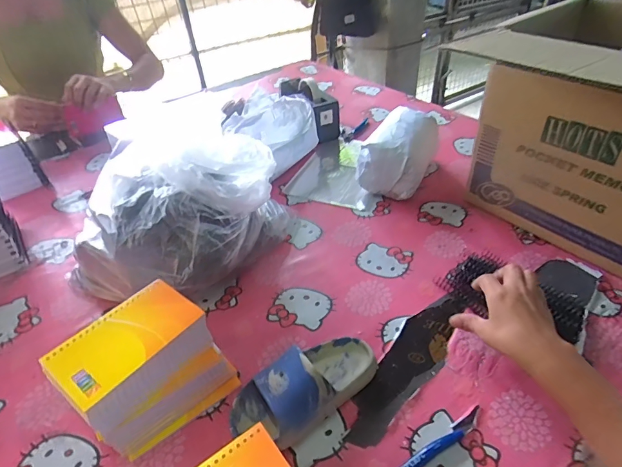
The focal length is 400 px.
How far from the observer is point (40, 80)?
117.1 centimetres

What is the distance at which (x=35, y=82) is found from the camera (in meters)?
1.165

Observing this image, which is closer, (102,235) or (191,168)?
(191,168)

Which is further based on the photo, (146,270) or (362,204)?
(362,204)

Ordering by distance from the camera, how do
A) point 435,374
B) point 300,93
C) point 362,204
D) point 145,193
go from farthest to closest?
1. point 300,93
2. point 362,204
3. point 145,193
4. point 435,374

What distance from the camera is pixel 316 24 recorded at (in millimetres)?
2123

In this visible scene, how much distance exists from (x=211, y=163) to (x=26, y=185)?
512 millimetres

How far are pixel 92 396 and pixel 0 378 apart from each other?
245mm

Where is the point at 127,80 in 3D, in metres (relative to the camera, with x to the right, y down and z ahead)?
(-0.503, -0.419, 1.135)

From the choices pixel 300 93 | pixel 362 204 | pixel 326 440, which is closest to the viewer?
pixel 326 440

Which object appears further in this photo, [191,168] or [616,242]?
[616,242]

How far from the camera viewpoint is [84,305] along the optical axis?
1.968 feet

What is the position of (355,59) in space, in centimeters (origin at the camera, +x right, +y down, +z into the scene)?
(25.4, -98.2, 227.0)

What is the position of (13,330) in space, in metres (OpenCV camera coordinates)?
(-0.406, 0.133, 0.573)

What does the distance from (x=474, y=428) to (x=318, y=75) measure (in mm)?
1161

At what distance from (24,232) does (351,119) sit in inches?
29.22

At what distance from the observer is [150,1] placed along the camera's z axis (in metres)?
1.579

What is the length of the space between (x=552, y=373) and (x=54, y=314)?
2.089 ft

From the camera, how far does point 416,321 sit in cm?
53.8

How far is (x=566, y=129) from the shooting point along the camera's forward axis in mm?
532

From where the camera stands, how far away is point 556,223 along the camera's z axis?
1.981 feet

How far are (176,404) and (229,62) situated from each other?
1.781 meters

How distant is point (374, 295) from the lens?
0.575m
